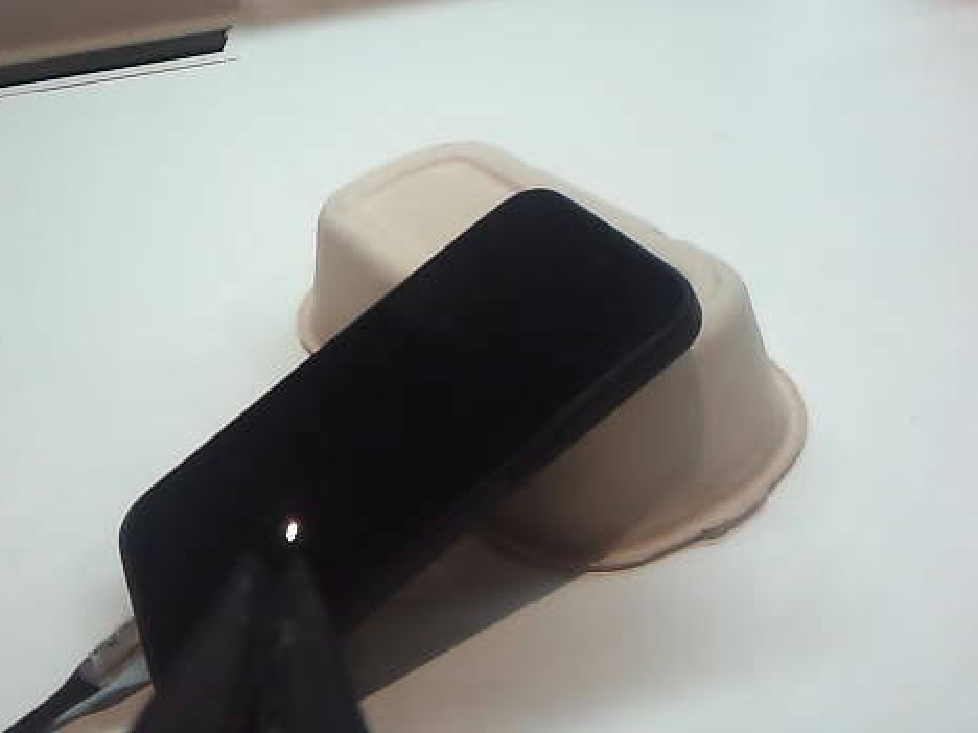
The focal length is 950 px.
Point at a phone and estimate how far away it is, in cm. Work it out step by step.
Location: (508, 345)
Edge pixels: (145, 644), (634, 242)
Apparent size = √((634 − 145)² + (644 − 242)²) = 633 px
True size ≈ 16.3 cm
Distance from the camera = focal length × true size ÷ apparent size = 950 × 16.3 ÷ 633 = 24.5 cm
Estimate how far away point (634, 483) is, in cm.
25.6
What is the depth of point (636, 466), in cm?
25.5
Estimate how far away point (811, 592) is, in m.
0.244
